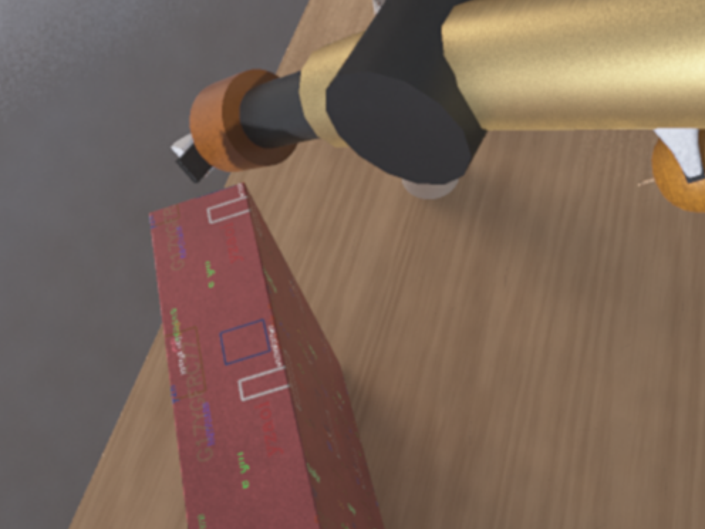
(1) how much further back is the spot at pixel (529, 481) compared to the box at (260, 414)
A. 47.1cm B. 24.6cm
Solution: B
(2) Roughly how much farther back than the spot at pixel (564, 23) is the spot at pixel (323, 424)?
A. 12.5cm B. 5.9cm
Solution: A
(3) The spot at pixel (653, 46) nearer to the lens than the spot at pixel (698, 512)?
A. Yes B. No
Solution: A
(4) Estimate the distance between the camera and the spot at pixel (364, 209).
A. 69.4cm B. 47.9cm C. 33.1cm
Solution: A
(5) distance camera the spot at pixel (422, 191)
A. 635.6cm B. 142.7cm C. 301.1cm D. 67.6cm
Solution: D
(6) How far is the spot at pixel (529, 481) from the spot at pixel (323, 424)?
A. 40.0cm B. 24.8cm
Solution: B
